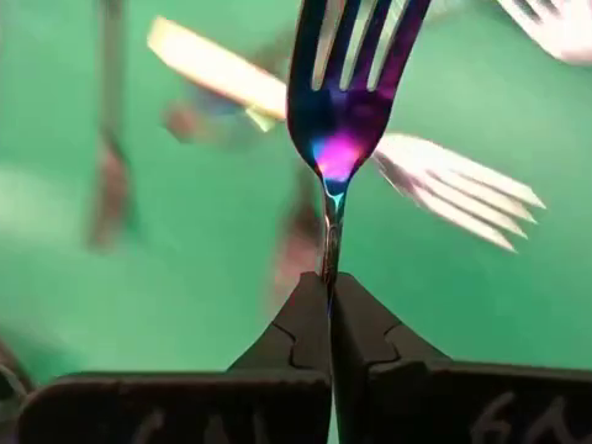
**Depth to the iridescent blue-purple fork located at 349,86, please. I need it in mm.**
101

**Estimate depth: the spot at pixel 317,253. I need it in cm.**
20.9

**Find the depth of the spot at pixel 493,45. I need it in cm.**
17.8

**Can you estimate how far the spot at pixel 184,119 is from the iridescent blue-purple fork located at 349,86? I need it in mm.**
166

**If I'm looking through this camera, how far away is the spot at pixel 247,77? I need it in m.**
0.224

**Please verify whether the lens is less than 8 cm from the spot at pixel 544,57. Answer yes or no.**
no

